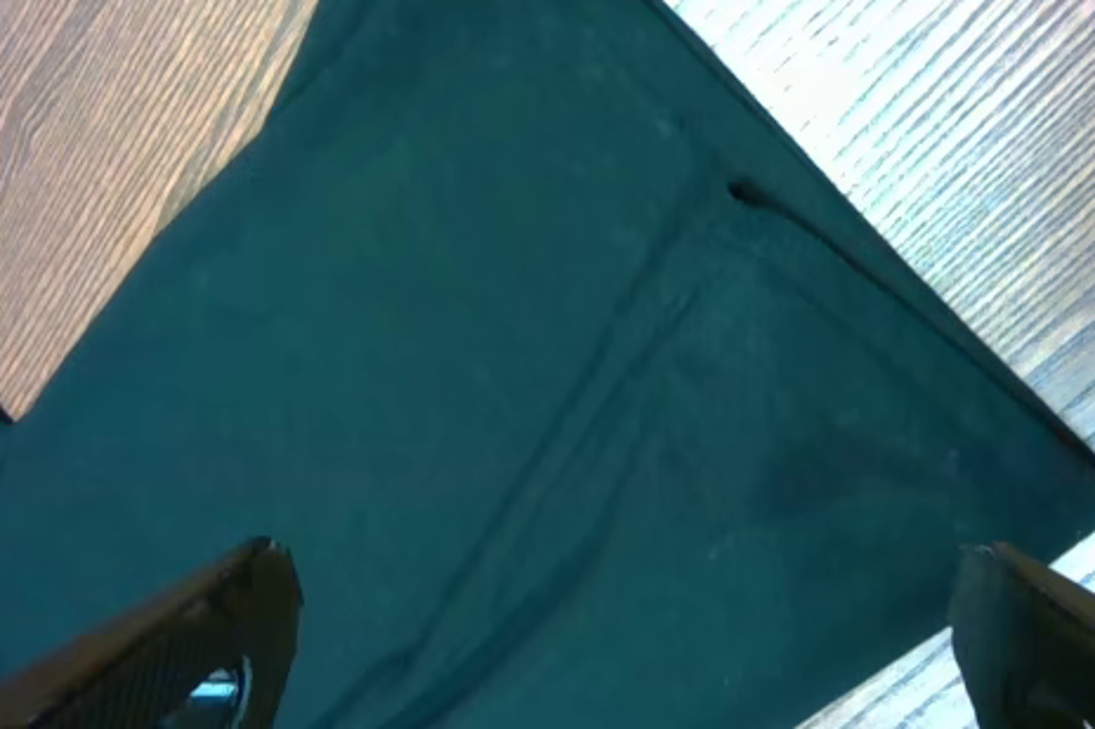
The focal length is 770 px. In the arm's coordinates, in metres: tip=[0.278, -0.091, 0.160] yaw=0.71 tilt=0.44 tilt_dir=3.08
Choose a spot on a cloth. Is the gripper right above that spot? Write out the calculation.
Cloth: at (522, 352)
Where the gripper would land: (788, 345)
Error right in the picture ~ -0.099 m
Error up in the picture ~ -0.009 m
Picture right, in the arm's axes = (cos(yaw), sin(yaw)) = (cos(0.71), sin(0.71)) = (0.758, 0.652)
Picture up, in the arm's axes = (-sin(yaw), cos(yaw)) = (-0.652, 0.758)
Move = error right * picture right + error up * picture up = -0.099 * (0.758, 0.652) + (-0.009) * (-0.652, 0.758) = (-0.069, -0.071) m
Goal = tip + move = (0.278, -0.091) + (-0.069, -0.071) = (0.209, -0.162) m
Distance to move = sqrt((-0.069)**2 + (-0.071)**2) = 0.099 m
Lined up (within 0.02 m)? 0.099 >= 0.02, so no
